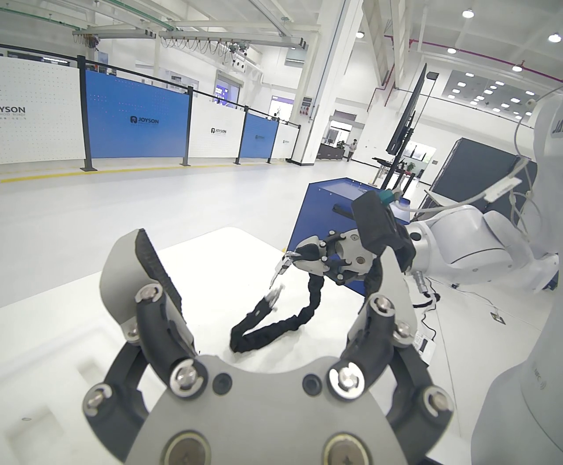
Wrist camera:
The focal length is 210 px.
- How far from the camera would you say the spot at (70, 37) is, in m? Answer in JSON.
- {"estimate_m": 4.01}
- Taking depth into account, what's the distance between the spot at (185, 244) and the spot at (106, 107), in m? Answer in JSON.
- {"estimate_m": 2.75}
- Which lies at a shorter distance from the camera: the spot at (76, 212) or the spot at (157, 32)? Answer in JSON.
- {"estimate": "spot at (76, 212)"}
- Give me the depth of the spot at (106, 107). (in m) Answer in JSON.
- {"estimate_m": 2.28}
